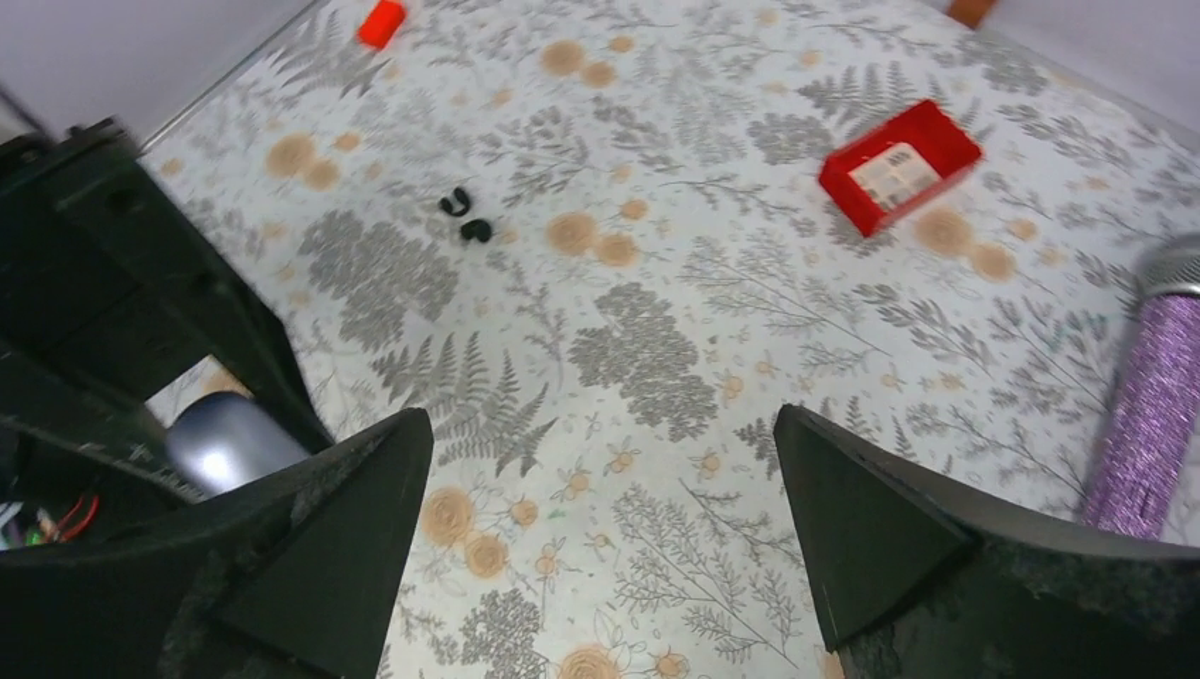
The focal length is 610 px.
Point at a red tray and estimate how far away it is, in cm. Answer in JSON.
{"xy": [899, 163], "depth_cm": 48.4}
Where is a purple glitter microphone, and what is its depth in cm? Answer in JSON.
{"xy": [1146, 410], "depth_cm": 37.9}
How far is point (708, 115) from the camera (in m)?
0.521
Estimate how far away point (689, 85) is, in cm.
53.3
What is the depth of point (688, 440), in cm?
43.7
